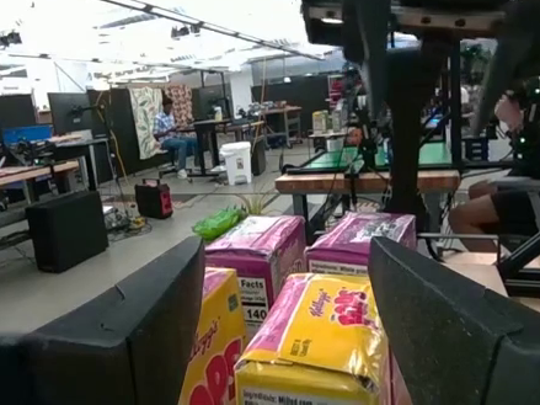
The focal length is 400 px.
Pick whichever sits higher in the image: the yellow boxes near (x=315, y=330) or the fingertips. the fingertips
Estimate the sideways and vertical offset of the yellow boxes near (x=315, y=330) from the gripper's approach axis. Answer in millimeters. right: 10 millimeters, down: 34 millimeters
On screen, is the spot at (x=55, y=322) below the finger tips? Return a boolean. true
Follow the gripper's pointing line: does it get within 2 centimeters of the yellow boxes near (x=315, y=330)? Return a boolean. false
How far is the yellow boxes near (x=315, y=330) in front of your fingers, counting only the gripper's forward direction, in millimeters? about 11 millimeters
